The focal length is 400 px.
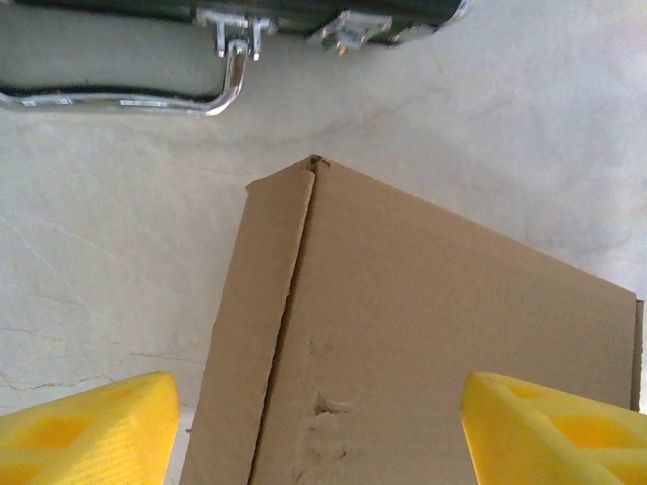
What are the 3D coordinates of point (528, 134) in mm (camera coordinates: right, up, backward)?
(157, 81, -294)

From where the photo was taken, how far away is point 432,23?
17.7cm

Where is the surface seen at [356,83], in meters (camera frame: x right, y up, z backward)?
(0.022, 0.091, -0.225)

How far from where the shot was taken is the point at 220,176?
0.200 metres

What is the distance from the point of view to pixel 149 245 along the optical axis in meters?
0.190

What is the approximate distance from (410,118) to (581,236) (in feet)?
0.698

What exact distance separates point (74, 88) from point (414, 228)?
150mm

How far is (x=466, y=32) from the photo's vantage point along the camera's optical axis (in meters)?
0.253

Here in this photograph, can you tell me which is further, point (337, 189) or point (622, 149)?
point (622, 149)

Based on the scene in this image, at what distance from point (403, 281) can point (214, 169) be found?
4.32 inches

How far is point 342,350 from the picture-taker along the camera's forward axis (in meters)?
0.134

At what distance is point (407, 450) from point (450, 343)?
4.5 centimetres

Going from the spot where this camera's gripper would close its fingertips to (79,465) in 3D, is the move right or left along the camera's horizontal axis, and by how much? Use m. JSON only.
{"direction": "left", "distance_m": 0.035}

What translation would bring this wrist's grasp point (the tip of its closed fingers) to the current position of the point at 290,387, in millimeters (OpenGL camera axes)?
(-9, -10, -32)

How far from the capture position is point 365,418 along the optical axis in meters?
0.140

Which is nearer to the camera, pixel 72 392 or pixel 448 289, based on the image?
pixel 448 289

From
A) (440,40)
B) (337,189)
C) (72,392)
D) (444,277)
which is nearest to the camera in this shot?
(337,189)

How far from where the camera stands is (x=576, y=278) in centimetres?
22.7

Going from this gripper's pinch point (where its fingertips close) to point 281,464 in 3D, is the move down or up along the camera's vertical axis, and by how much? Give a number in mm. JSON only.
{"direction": "down", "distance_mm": 33}

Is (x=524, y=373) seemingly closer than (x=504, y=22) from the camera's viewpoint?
Yes

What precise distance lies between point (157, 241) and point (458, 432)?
0.162 m

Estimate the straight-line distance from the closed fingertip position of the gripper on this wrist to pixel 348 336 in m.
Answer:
0.044

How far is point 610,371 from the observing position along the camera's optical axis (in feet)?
0.820

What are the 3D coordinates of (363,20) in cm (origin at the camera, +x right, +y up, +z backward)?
(1.9, 9.4, -16.6)

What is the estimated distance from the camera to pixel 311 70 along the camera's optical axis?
21.2 cm

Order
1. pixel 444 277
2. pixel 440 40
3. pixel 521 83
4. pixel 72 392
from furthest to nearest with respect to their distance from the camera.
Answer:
pixel 521 83, pixel 440 40, pixel 72 392, pixel 444 277

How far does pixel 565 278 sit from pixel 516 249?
5.3 centimetres
